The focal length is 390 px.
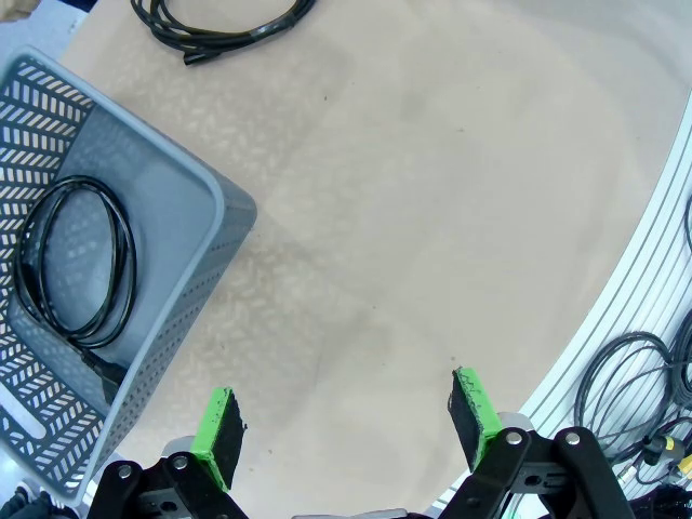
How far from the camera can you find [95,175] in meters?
0.307

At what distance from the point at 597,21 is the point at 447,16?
6.92 inches

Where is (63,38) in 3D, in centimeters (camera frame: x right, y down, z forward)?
(-30.7, -24.6, 29.3)

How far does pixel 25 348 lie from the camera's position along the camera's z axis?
322 mm

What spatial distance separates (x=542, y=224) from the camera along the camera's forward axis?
0.319 meters

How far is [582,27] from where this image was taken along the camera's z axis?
0.291m

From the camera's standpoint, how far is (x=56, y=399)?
1.004 feet

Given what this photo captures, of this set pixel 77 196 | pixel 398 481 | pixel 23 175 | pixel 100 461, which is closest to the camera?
pixel 100 461

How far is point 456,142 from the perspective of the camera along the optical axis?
30.9 cm

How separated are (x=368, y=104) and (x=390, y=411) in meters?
0.271

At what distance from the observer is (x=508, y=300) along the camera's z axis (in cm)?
32.8

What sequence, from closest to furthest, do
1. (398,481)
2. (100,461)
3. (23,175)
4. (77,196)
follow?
(100,461), (23,175), (77,196), (398,481)

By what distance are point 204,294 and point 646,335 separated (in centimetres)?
62.2

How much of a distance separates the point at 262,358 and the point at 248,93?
9.06 inches

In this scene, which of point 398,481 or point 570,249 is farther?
point 398,481

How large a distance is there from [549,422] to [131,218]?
61.2 cm

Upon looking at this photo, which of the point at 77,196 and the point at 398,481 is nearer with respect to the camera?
the point at 77,196

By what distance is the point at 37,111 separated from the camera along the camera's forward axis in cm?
23.2

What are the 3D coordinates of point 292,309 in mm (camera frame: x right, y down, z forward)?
(-44, 39, 328)

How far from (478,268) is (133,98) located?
0.348m

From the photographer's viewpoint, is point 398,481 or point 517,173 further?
point 398,481

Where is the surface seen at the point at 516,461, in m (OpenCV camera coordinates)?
(0.041, 0.047, 0.080)

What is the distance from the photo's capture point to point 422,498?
0.358 m
